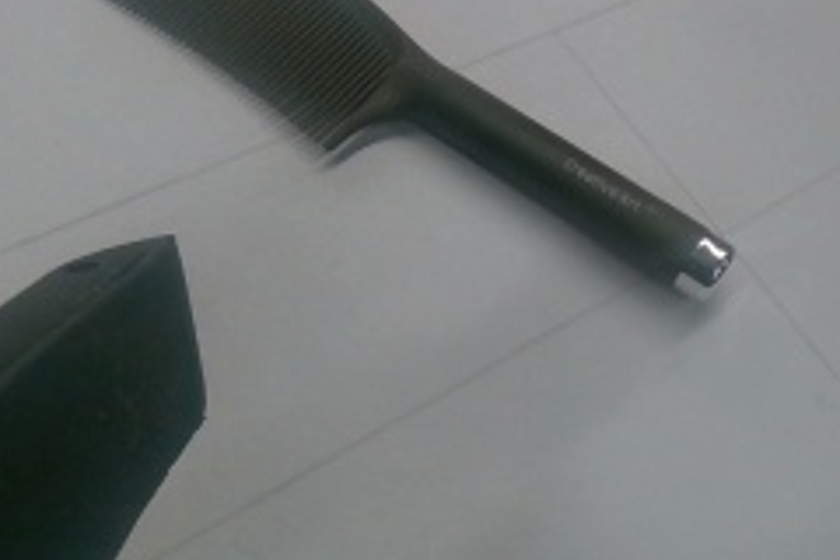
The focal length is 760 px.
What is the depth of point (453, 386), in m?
0.201
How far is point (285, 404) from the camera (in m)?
0.192
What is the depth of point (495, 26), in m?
0.255
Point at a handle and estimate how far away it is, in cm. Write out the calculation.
Position in the image: (628, 218)
Endpoints: (411, 87), (718, 276)
Span in pixels = √((718 − 411)² + (276 − 87)²) = 361 px
Real span ≈ 10.6 cm
Depth = focal length × real span / span in pixels = 760 × 10.6 / 361 = 22.3 cm
